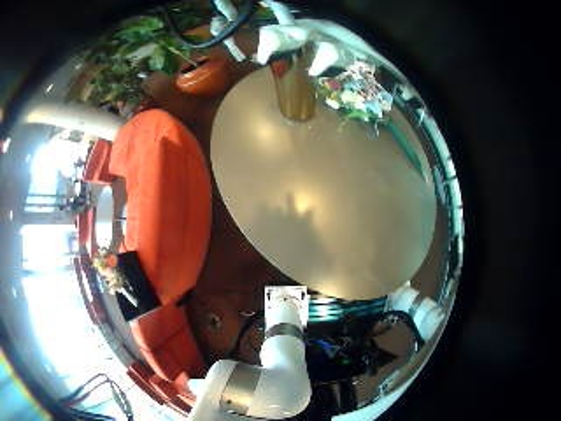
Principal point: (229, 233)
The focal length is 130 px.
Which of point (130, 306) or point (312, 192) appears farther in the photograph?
point (130, 306)

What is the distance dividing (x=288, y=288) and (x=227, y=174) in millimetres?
372

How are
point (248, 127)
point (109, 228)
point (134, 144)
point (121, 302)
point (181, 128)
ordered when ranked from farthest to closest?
point (109, 228)
point (134, 144)
point (181, 128)
point (121, 302)
point (248, 127)

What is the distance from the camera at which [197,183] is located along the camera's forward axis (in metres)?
0.87

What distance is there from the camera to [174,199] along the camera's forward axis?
27.68 inches

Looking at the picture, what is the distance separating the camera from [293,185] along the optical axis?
0.28 meters

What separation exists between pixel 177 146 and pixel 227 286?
1.10 metres

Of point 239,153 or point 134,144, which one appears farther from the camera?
point 134,144

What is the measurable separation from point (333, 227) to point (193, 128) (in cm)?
151.2

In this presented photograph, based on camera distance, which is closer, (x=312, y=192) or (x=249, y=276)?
(x=312, y=192)

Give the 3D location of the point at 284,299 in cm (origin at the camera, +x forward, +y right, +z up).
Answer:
(34.4, 16.5, -19.4)

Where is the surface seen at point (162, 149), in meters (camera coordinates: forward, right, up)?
(0.636, -0.392, 0.491)

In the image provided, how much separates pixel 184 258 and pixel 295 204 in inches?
29.05

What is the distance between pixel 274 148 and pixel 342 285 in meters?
0.39

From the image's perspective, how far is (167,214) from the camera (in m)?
0.68

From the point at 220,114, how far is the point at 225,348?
175.8 centimetres

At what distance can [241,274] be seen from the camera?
0.97m

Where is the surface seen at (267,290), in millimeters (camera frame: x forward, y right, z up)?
(369, 116, -172)

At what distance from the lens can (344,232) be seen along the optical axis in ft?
0.80

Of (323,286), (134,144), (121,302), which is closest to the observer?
(323,286)

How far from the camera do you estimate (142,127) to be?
984 millimetres

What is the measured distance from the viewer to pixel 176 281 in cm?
80.3

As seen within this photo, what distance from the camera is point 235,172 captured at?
338mm
